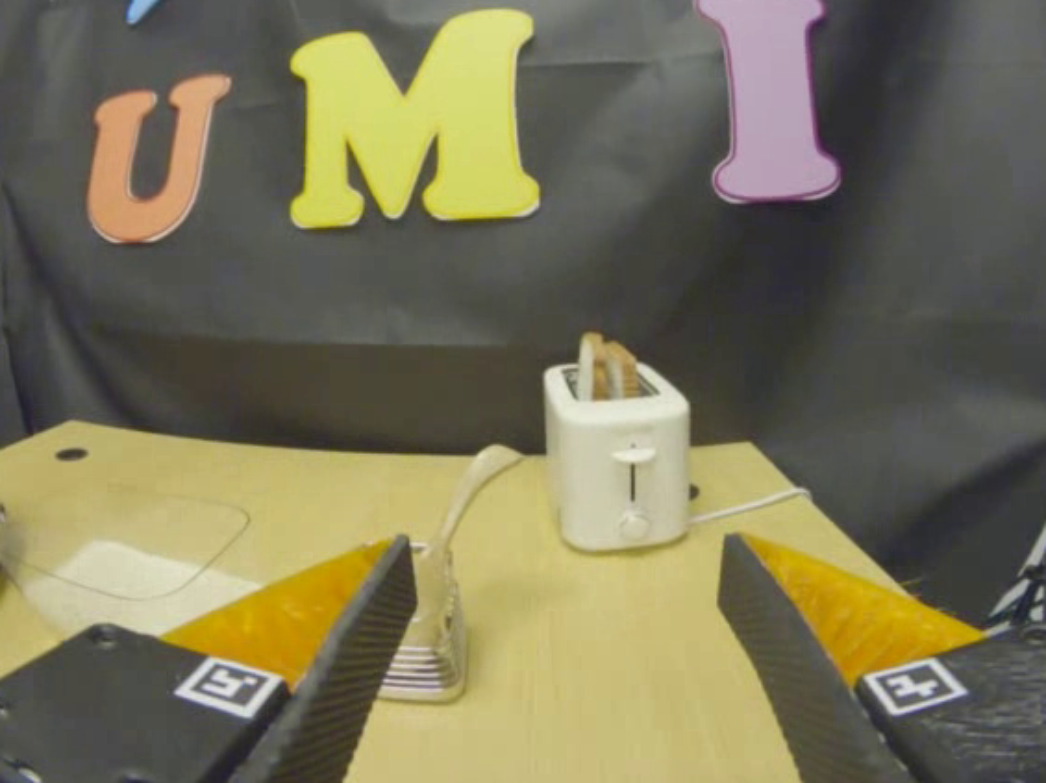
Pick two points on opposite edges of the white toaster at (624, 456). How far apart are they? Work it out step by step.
Real size ≈ 12.5 cm
Edges: (546, 459), (687, 455)
Apparent size = √((687 - 546)² + (459 - 455)²) = 141 px
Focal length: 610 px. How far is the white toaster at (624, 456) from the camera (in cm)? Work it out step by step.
Distance from the camera = focal length × real size / apparent size = 610 × 12.5 / 141 = 54.1 cm
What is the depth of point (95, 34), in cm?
81.9
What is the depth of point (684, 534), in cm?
55.5
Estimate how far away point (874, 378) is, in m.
0.684
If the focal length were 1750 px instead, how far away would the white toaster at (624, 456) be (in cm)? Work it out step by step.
Distance from the camera = focal length × real size / apparent size = 1750 × 12.5 / 141 = 155.1 cm
